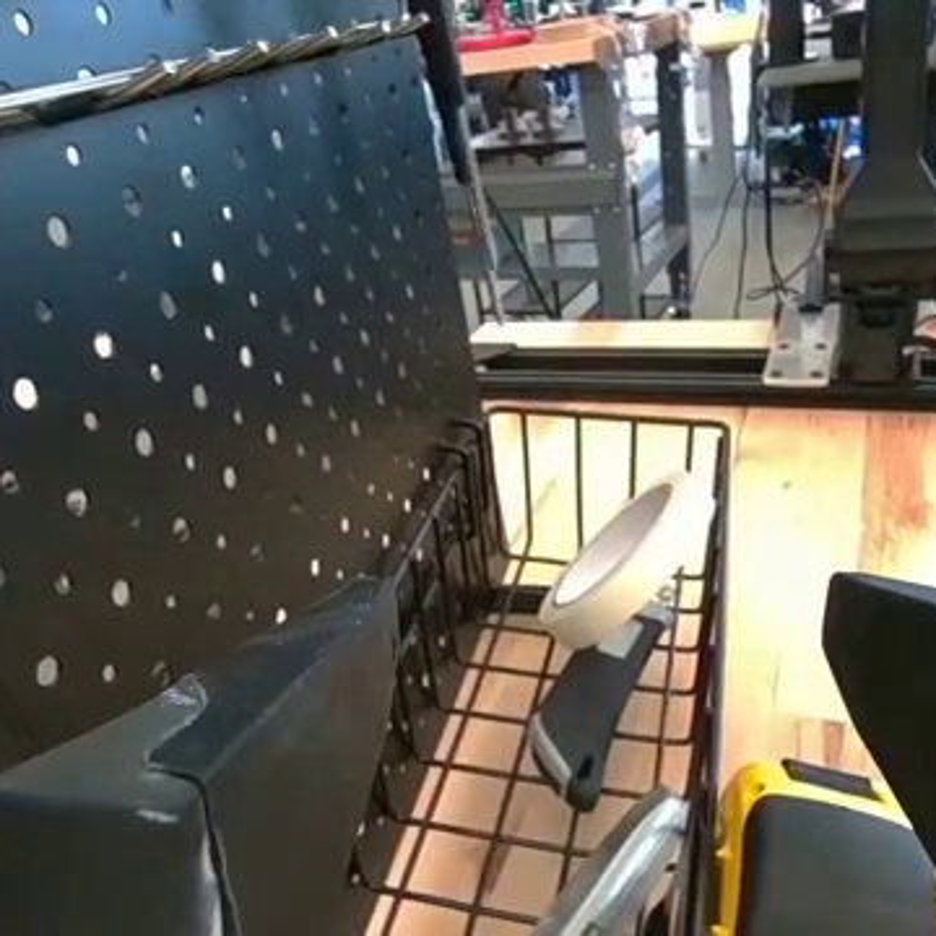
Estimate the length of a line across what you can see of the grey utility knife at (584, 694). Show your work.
Real size ~ 3.2 cm
Endpoints: (556, 683), (626, 710)
Apparent size = sqrt((626 - 556)**2 + (710 - 683)**2) = 75 px
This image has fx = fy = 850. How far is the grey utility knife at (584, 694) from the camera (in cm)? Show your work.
Depth = focal length * real size / apparent size = 850 * 3.2 / 75 = 36.3 cm
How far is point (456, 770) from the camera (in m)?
0.379
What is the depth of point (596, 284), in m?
2.517
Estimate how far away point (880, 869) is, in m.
0.200
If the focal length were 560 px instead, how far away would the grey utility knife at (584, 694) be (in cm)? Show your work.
Depth = focal length * real size / apparent size = 560 * 3.2 / 75 = 23.9 cm
